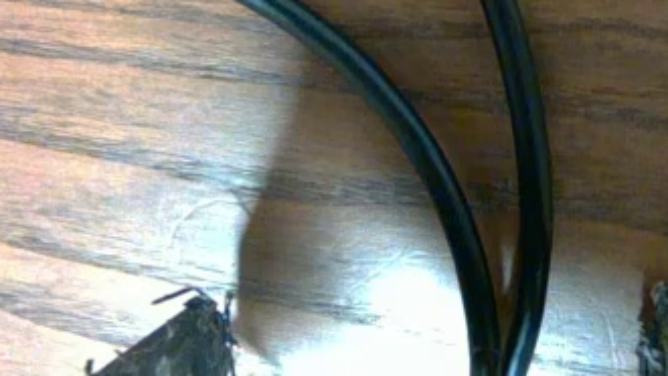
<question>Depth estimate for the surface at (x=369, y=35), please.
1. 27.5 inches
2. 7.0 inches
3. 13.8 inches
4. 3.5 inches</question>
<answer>4. 3.5 inches</answer>
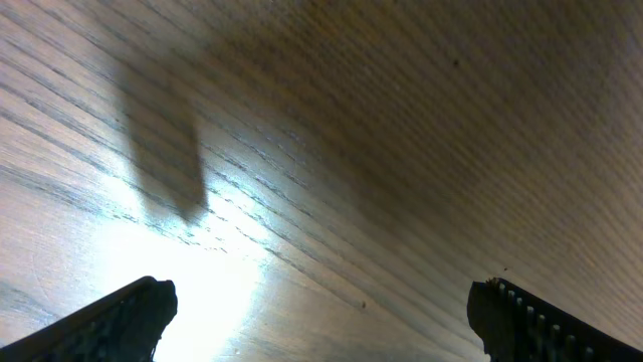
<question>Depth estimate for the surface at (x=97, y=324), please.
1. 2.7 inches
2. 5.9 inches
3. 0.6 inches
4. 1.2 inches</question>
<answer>1. 2.7 inches</answer>
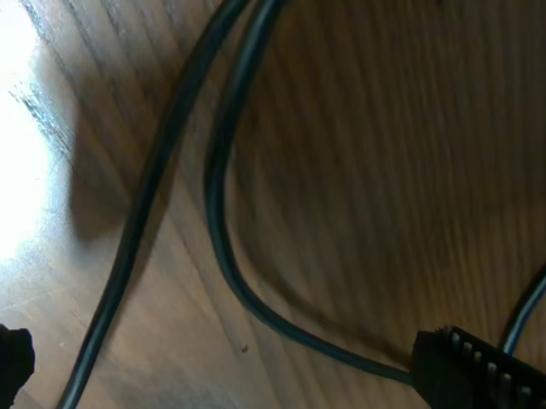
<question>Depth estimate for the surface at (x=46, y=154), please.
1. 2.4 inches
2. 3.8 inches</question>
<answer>2. 3.8 inches</answer>
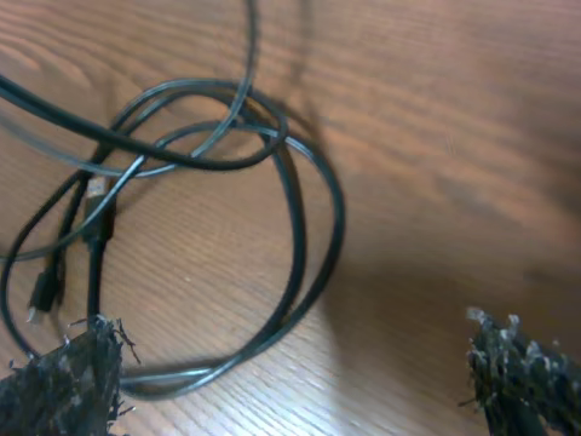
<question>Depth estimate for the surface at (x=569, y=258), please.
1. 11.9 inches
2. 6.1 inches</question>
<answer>2. 6.1 inches</answer>
